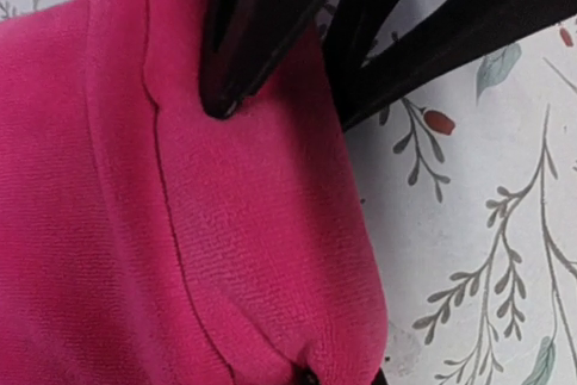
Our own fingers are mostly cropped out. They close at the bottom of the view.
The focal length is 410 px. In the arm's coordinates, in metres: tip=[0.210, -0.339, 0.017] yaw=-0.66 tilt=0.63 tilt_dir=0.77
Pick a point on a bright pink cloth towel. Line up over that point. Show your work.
Bright pink cloth towel: pixel (167, 258)
Where the gripper would land: (343, 383)
Gap right in the image ~ -0.044 m
Gap up in the image ~ 0.032 m
Image right, in the arm's axes = (cos(yaw), sin(yaw)) = (cos(-0.66), sin(-0.66)) = (0.790, -0.613)
Image up, in the arm's axes = (-sin(yaw), cos(yaw)) = (0.613, 0.790)
Move = gap right * image right + gap up * image up = -0.044 * (0.790, -0.613) + 0.032 * (0.613, 0.790) = (-0.015, 0.052) m
New position = tip + move = (0.210, -0.339) + (-0.015, 0.052) = (0.195, -0.287) m
Length of the move = sqrt((-0.015)**2 + 0.052**2) = 0.054 m
Lined up before moving (within 0.02 m)? 0.054 >= 0.02, so no
